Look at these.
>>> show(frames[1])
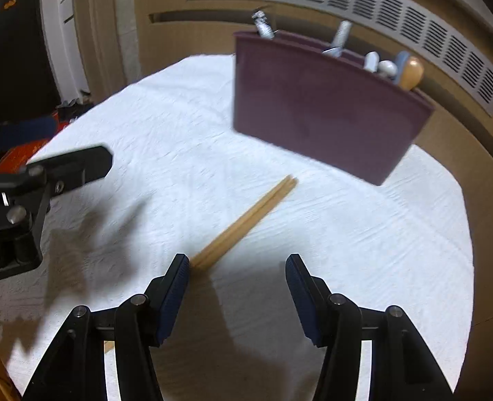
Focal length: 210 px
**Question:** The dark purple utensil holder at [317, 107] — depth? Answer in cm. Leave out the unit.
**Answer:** 16

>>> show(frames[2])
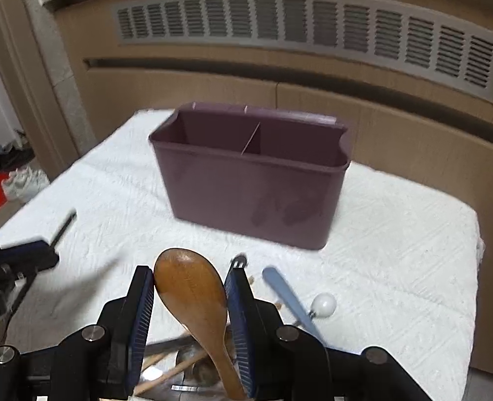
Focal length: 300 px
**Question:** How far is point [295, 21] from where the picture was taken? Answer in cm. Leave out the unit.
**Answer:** 32

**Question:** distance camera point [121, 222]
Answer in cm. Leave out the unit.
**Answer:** 35

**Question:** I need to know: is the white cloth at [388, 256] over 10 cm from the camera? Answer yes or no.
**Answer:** yes

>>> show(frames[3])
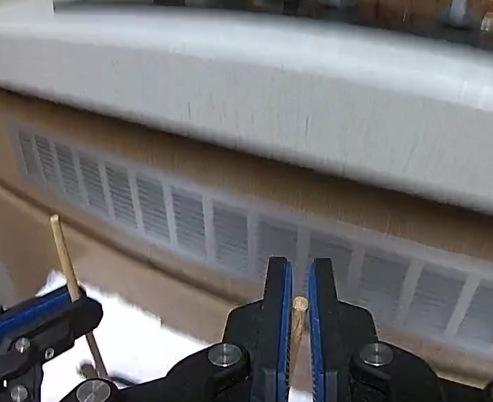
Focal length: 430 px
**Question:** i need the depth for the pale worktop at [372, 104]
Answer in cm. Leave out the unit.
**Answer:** 18

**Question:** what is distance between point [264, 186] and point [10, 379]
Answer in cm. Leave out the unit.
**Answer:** 19

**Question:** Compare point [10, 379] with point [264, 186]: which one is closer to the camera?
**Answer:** point [10, 379]

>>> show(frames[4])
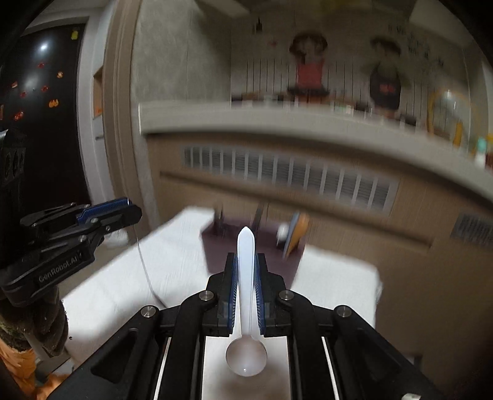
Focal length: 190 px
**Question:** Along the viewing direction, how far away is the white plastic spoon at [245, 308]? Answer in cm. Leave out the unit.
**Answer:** 12

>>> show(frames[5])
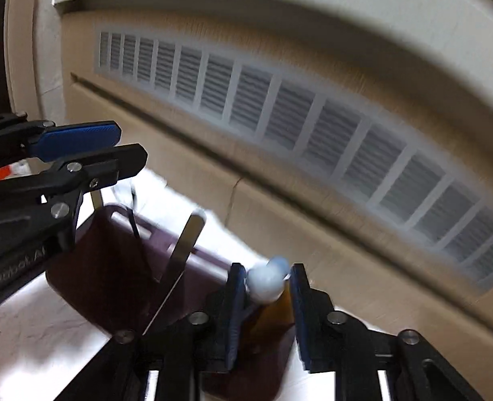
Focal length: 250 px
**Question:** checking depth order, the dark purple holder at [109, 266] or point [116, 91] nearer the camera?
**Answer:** dark purple holder at [109, 266]

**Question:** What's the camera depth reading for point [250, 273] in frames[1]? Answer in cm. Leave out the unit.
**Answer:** 12

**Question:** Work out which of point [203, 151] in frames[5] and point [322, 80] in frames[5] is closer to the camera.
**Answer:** point [322, 80] in frames[5]

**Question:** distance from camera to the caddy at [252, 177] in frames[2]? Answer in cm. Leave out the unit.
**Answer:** 26

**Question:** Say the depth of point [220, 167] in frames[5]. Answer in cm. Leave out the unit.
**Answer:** 28

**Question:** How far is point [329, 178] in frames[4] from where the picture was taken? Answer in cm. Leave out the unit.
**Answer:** 37

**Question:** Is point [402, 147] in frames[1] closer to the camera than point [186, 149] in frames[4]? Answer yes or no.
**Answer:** yes

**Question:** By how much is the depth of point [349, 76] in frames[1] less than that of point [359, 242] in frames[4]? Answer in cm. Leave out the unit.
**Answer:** 25

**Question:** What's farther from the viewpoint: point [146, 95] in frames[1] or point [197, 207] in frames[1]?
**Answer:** point [146, 95] in frames[1]

